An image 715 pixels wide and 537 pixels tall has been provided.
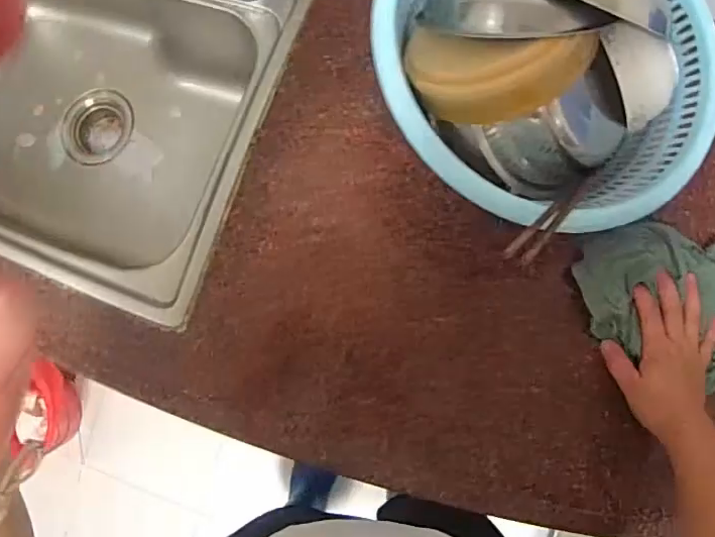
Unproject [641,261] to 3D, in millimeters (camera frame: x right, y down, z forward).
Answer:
(269, -2, 546)

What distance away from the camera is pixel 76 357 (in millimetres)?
547

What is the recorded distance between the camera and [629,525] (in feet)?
1.75

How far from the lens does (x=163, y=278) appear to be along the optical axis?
1.864 ft

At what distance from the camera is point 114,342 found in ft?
1.83

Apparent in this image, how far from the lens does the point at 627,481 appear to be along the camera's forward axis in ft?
1.77

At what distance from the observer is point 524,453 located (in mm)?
547

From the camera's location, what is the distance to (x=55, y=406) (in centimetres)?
109.8

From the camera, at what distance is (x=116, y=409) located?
1.25 metres

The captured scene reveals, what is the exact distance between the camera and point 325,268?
0.57m

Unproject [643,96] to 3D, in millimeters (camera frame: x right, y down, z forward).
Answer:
(233, -136, 453)

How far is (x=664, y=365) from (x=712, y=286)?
4.60 inches

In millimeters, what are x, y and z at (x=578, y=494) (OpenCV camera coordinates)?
(206, 219, 536)
